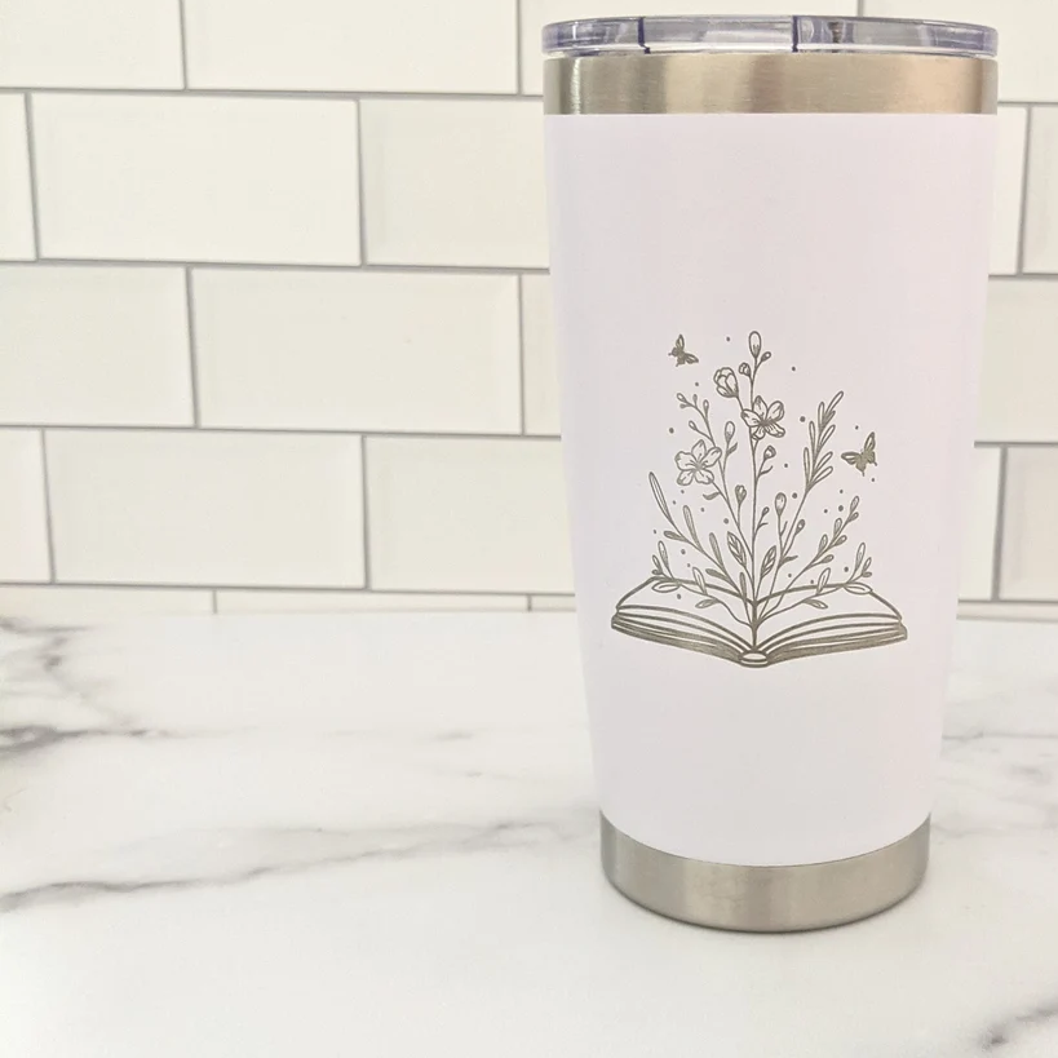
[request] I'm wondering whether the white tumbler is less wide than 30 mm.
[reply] No
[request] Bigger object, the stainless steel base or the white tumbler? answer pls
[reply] The white tumbler
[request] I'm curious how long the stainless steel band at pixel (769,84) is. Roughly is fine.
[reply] ~86 mm
